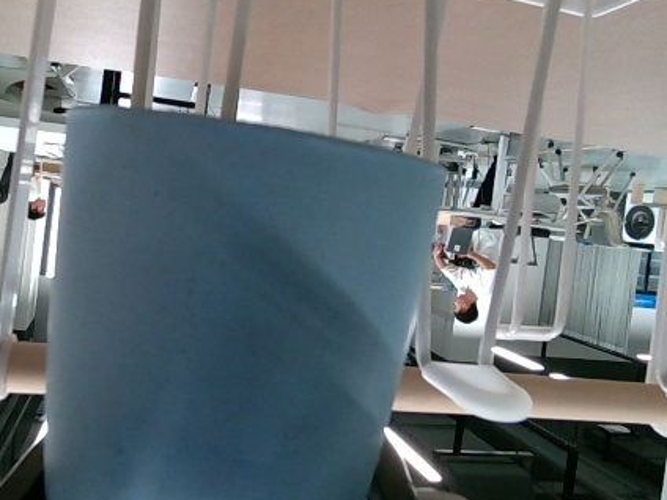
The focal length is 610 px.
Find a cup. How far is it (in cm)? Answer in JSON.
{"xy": [222, 365], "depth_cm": 9.7}
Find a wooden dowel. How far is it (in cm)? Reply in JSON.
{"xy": [543, 400], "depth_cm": 19.5}
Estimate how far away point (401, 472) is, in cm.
12.7
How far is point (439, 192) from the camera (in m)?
0.109
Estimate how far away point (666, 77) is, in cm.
40.6
